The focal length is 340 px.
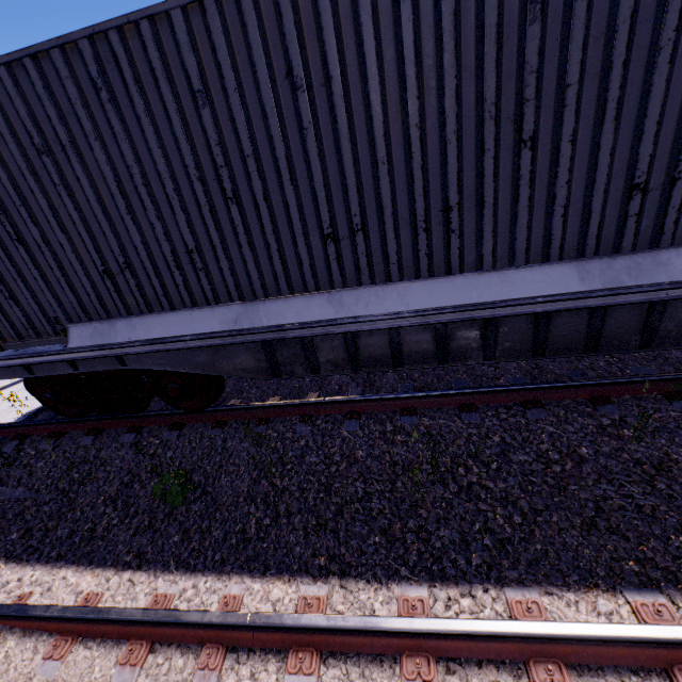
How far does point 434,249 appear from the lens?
3156 mm

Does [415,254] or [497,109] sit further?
[415,254]

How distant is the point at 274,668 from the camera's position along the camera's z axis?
2209 millimetres

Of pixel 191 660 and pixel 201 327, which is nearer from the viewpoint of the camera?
pixel 191 660

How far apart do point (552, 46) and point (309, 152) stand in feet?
6.18

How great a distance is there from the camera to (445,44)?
8.02ft

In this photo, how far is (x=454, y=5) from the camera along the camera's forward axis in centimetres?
235

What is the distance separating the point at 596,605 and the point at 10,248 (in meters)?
6.13

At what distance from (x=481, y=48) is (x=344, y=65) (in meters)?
0.99

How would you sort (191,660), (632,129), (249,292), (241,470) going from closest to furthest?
(191,660)
(632,129)
(249,292)
(241,470)

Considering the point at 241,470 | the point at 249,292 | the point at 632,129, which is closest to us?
the point at 632,129

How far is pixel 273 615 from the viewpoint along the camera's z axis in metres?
2.29

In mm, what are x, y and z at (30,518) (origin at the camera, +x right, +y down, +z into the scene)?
(-3448, 1969, 3785)

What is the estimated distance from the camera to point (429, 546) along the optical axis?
2752 mm

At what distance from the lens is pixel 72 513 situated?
148 inches

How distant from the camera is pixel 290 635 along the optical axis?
2.28m

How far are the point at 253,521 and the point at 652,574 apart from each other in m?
3.11

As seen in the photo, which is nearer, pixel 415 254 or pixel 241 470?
pixel 415 254

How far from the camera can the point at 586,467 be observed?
3164 millimetres

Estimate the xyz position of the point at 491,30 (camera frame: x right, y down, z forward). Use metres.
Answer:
(1.05, -2.17, 2.38)

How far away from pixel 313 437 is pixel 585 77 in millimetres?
4054

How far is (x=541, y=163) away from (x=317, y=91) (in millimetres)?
1885

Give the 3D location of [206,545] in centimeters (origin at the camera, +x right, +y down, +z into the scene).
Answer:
(-123, 186, 311)
